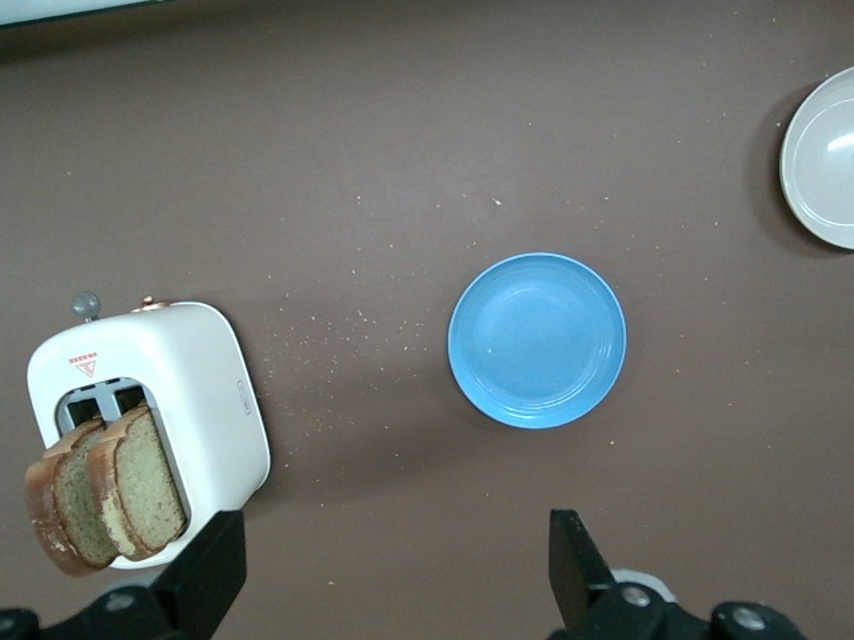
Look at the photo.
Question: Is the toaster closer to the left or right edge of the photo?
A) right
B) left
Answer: B

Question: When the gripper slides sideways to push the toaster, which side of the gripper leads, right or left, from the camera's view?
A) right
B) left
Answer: B

